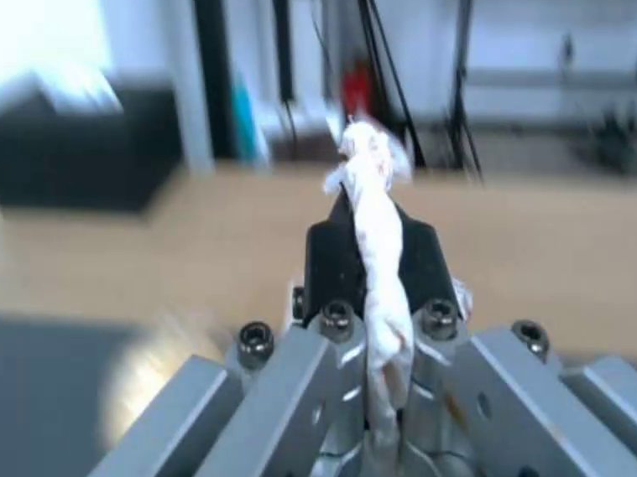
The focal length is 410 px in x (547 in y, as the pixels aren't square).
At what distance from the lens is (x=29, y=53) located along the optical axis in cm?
57.1

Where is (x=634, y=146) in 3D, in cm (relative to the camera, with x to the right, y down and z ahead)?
(197.9, -43.3, 247.7)

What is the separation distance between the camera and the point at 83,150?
474 mm

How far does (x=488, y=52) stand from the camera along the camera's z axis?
251.1cm

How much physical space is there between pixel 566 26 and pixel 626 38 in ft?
1.195

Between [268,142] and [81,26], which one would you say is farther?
[268,142]

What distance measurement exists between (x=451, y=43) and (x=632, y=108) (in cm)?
117.1

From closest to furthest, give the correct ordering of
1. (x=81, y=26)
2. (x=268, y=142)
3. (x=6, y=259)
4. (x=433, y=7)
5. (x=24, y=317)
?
(x=24, y=317), (x=6, y=259), (x=81, y=26), (x=268, y=142), (x=433, y=7)

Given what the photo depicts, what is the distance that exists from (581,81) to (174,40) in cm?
259.9

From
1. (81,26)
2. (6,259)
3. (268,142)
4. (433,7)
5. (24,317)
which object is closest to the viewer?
(24,317)

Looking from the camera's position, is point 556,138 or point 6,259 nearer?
point 6,259

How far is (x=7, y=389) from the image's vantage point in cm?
33.8

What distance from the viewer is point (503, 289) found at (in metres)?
0.400

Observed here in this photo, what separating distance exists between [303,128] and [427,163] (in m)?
1.485

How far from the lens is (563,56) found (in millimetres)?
2457

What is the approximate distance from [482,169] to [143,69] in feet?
6.973

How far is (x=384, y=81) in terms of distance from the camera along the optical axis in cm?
254.5

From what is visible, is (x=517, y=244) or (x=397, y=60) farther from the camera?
(x=397, y=60)

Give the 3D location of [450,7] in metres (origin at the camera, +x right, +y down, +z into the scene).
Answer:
(0.813, -1.074, 2.452)

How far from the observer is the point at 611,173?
2245 millimetres

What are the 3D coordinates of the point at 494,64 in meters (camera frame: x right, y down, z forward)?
(1.121, -0.838, 2.534)

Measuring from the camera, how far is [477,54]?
2.524m

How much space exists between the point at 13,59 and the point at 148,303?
401 mm
